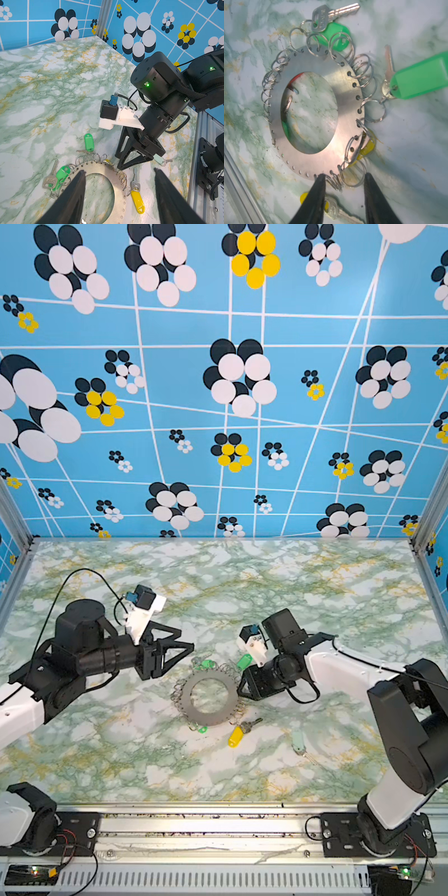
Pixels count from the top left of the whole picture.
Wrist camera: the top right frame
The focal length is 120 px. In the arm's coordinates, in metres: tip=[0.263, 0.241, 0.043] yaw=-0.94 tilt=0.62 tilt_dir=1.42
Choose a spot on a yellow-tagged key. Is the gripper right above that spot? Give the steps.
Yellow-tagged key: pixel (330, 207)
Spot straight below the gripper: (357, 162)
Error right in the image ≈ -0.035 m
Error up in the image ≈ -0.057 m
Image right, in the arm's axes = (cos(yaw), sin(yaw)) = (cos(-0.94), sin(-0.94)) = (0.590, -0.808)
Image up, in the arm's axes = (-sin(yaw), cos(yaw)) = (0.808, 0.590)
Move = error right · image right + error up · image up = -0.035 · (0.590, -0.808) + (-0.057) · (0.808, 0.590) = (-0.067, -0.005) m
Goal = tip + move = (0.263, 0.241) + (-0.067, -0.005) = (0.196, 0.236) m
Length of the move = √((-0.067)² + (-0.005)²) = 0.067 m
Lined up (within 0.02 m)? 0.067 ≥ 0.02, so no
